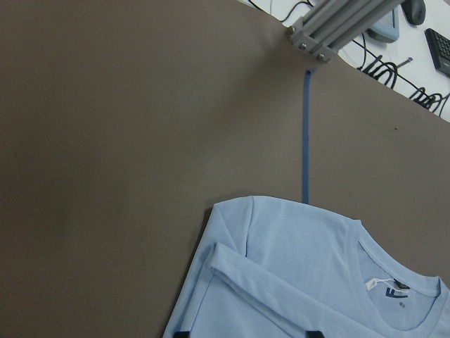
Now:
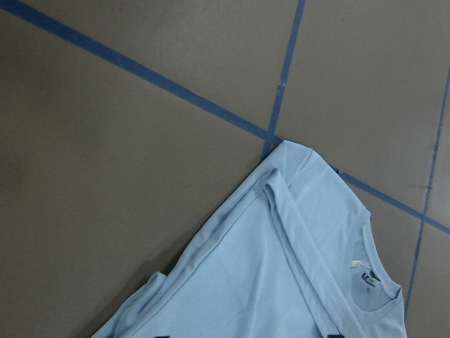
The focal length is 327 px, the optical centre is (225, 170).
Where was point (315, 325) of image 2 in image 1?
out of view
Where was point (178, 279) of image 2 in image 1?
out of view
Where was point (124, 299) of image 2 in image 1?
out of view
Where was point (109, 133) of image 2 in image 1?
out of view
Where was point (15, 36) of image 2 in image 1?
out of view
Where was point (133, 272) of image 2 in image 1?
out of view
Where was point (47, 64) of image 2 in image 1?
out of view
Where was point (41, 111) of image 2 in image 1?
out of view
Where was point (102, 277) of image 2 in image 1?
out of view
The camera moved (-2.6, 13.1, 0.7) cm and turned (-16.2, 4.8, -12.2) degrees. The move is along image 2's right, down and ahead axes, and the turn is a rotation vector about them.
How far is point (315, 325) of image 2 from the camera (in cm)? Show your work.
Same point in image 1: out of view, so can't triangulate
Depth by eye: about 40.0 cm
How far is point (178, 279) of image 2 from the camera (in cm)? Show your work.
Same point in image 1: out of view, so can't triangulate
Depth by eye: about 26.3 cm
